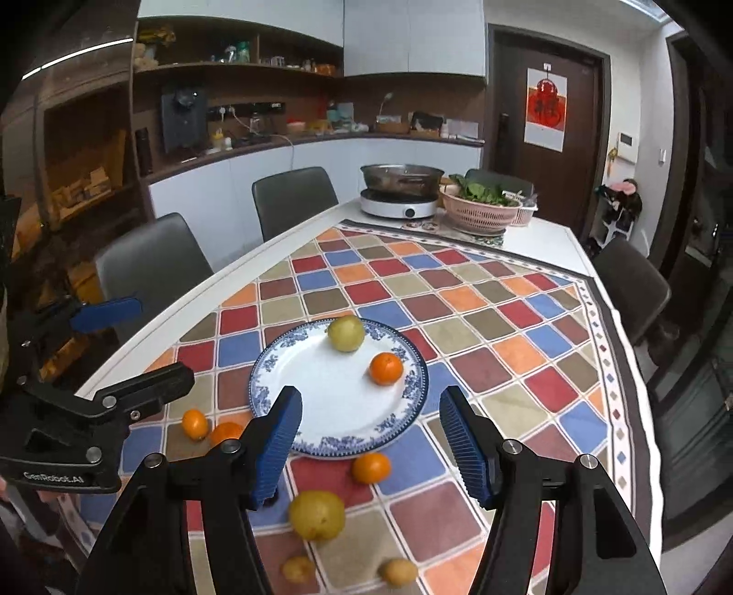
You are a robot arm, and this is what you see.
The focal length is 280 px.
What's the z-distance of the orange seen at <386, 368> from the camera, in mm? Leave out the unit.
323
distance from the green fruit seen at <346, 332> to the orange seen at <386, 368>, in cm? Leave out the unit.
7.3
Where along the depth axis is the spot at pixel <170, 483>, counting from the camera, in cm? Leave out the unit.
5.6
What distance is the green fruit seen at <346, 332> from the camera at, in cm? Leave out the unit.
35.9
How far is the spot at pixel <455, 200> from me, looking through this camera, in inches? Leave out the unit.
26.9
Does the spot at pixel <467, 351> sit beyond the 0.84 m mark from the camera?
nope
